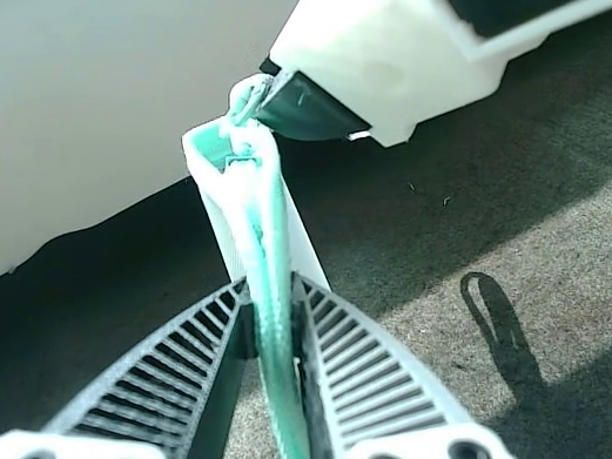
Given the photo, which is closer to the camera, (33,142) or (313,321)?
(313,321)

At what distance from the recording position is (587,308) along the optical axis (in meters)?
0.322

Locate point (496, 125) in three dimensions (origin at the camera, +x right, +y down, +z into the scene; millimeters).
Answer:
(162, -89, 447)

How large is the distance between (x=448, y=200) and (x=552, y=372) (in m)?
0.151

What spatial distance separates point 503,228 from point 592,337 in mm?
97

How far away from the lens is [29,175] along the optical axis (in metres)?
0.474

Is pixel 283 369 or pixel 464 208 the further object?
pixel 464 208

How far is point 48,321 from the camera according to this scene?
1.461ft

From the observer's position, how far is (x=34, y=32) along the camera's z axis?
0.408 m

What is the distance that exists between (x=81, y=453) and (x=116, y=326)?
1.200 ft

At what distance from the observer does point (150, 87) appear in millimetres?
470

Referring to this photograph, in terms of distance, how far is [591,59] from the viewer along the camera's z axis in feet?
1.536

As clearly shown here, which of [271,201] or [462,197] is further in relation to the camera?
[462,197]

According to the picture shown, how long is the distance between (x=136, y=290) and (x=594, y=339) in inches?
13.14

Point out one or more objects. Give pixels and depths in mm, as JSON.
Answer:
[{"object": "pouch", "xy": [247, 183], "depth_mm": 140}]

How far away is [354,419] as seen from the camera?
0.088 meters

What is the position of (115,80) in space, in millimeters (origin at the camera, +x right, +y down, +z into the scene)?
(-163, -128, 455)

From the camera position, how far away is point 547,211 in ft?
1.232
